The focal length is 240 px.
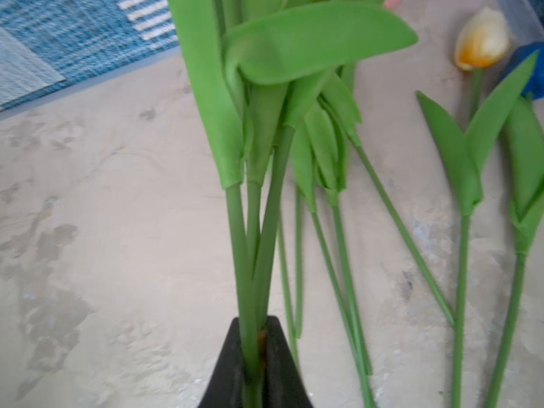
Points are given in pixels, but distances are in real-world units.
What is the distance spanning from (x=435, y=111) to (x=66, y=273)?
403 millimetres

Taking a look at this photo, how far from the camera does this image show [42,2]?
0.799ft

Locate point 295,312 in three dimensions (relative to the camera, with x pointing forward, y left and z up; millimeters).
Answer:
(211, -19, -87)

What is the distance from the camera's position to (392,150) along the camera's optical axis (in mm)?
225

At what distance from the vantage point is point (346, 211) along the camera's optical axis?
221 mm

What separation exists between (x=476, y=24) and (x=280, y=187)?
237 millimetres

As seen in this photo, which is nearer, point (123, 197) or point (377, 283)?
point (377, 283)

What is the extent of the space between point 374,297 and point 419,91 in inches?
6.97

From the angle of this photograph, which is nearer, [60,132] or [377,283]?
[377,283]

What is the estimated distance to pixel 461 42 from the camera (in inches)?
8.36

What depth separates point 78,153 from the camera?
0.947 ft

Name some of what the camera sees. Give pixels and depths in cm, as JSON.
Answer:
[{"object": "loose flowers", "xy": [471, 172], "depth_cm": 19.4}]

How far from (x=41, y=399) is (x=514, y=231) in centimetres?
45.5

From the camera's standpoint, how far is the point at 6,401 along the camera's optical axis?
0.240m

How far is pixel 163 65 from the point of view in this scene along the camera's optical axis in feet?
0.958

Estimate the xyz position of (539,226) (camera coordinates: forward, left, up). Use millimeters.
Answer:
(200, -203, -15)

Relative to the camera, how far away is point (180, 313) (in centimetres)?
22.7

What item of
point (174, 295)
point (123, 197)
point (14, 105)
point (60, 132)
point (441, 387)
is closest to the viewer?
point (441, 387)
